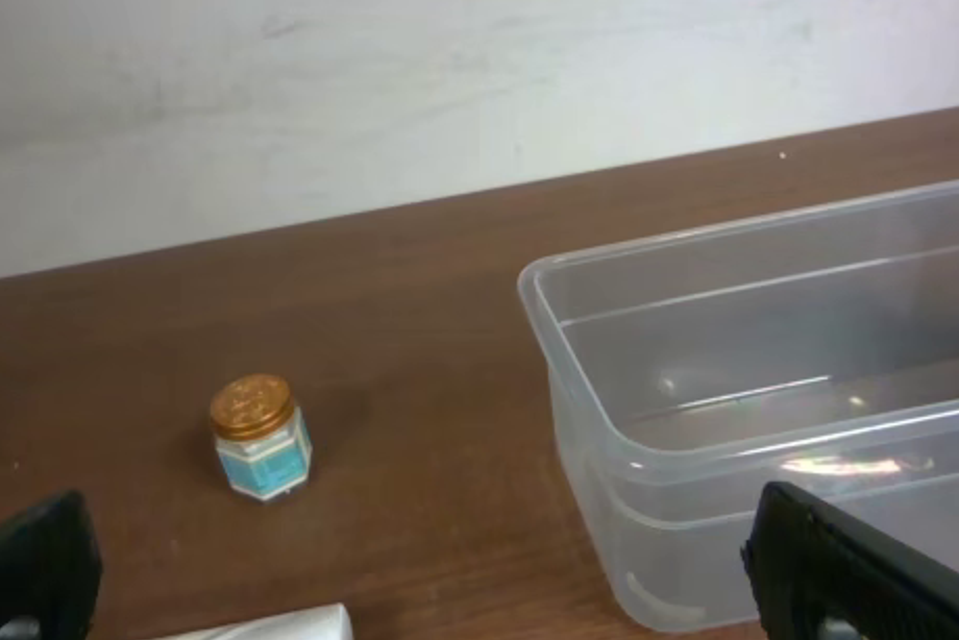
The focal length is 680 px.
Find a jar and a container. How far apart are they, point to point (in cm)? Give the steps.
Jar: pixel (263, 445), depth ≈ 31.5 cm
Container: pixel (757, 340), depth ≈ 33.3 cm
Difference in the image plane ≈ 24.4 cm
Depth difference = 33.3 − 31.5 = 1.8 cm
Distance = √(difference in the image plane² + depth difference²) = √(24.4² + 1.8²) = 24.5 cm
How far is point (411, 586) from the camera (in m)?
0.281
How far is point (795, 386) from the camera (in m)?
0.348
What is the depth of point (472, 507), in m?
0.314
